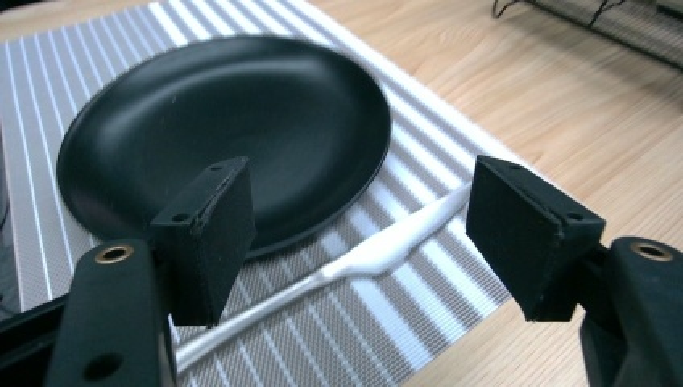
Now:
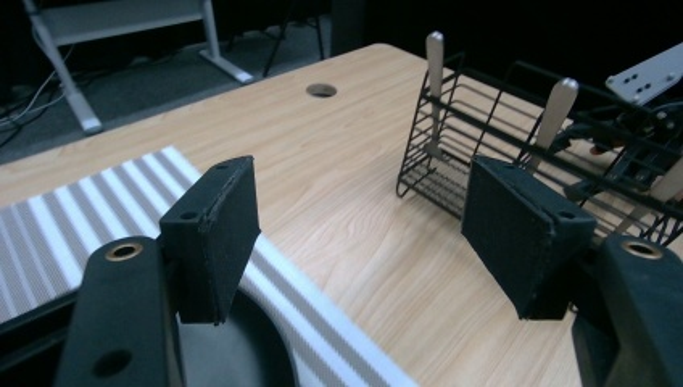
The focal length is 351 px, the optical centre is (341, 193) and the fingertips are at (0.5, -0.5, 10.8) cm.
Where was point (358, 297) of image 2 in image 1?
[446, 83]
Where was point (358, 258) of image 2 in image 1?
[448, 58]
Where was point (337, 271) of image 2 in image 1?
[426, 65]
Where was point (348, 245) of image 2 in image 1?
[439, 48]
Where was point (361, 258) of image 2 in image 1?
[452, 58]
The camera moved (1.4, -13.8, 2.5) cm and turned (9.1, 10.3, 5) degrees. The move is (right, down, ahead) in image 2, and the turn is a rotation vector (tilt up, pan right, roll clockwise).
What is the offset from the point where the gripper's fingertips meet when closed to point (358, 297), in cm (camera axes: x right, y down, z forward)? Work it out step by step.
Match in image 1: (446, 83)
Lens distortion: small
With the camera's turn undone = (446, 83) rotated by (-9.1, -10.3, -5) degrees = (371, 139)
Disparity in y = 139 − 297 = -158 px
Pixels from centre = 139 − 193 = -54 px
Depth = (focal length × move down − pixels from centre × move ahead) / disparity = (351 × (-13.8) − (-54) × 2.5) / (-158) = (-4843.8 − (-135)) / (-158) = -4708.8 / (-158) = 29.8 cm
Right of the camera = (x − centre x) × depth / focal length = (358 − 341) × 29.8 / 351 = 1.4 cm
Down from the camera = (y − centre y) × depth / focal length = (297 − 193) × 29.8 / 351 = 8.8 cm
Offset = (right, down, depth) − fingertips = (1.4, 8.8, 29.8) − (0.5, -0.5, 10.8) = (0.9, 9.3, 19.0) cm
If I closed now, would that point be between the fingertips? no
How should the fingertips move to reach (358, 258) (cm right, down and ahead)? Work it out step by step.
Match in image 1: (448, 58)
Lens distortion: small
With the camera's turn undone = (448, 58) rotated by (-9.1, -10.3, -5) degrees = (370, 117)
Disparity in y = 117 − 258 = -141 px
Pixels from centre = 117 − 193 = -76 px
Depth = (focal length × move down − pixels from centre × move ahead) / disparity = (351 × (-13.8) − (-76) × 2.5) / (-141) = (-4843.8 − (-190)) / (-141) = -4653.8 / (-141) = 33.0 cm
Right of the camera = (x − centre x) × depth / focal length = (358 − 341) × 33.0 / 351 = 1.6 cm
Down from the camera = (y − centre y) × depth / focal length = (258 − 193) × 33.0 / 351 = 6.1 cm
Offset = (right, down, depth) − fingertips = (1.6, 6.1, 33.0) − (0.5, -0.5, 10.8) = (1.1, 6.6, 22.2) cm
If I closed now, would that point be between the fingertips? no
